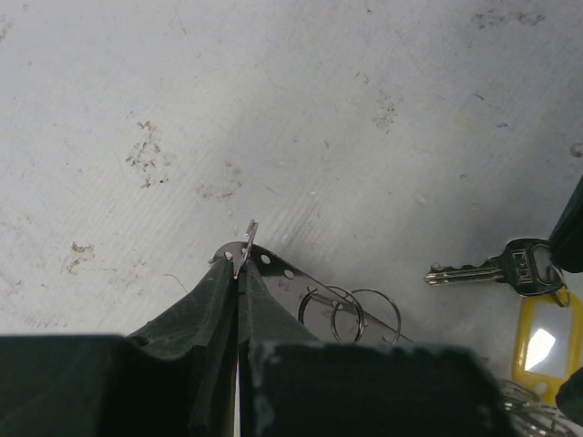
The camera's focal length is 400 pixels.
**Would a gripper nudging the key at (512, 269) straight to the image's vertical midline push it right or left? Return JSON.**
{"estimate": "left"}

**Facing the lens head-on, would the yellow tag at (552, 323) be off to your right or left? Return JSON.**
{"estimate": "left"}

